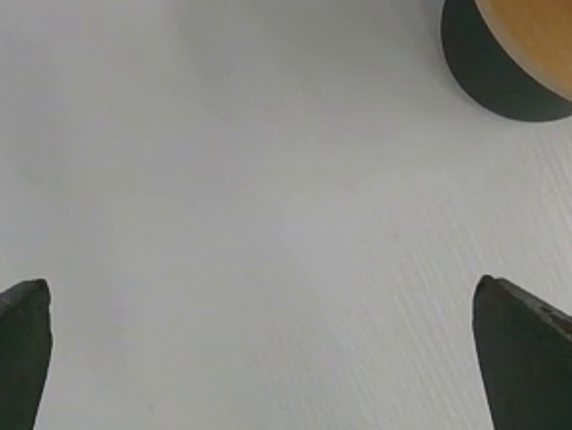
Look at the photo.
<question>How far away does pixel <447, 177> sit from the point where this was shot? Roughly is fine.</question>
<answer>about 0.38 m</answer>
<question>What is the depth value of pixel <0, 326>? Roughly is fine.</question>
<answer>about 0.12 m</answer>
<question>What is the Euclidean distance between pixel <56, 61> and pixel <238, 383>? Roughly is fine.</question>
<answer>about 0.18 m</answer>
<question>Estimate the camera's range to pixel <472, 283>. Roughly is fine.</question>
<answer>about 0.38 m</answer>
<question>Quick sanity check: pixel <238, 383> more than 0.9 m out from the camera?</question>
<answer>no</answer>
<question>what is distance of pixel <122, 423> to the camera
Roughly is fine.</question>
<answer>about 0.38 m</answer>
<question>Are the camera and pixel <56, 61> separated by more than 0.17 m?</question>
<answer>yes</answer>
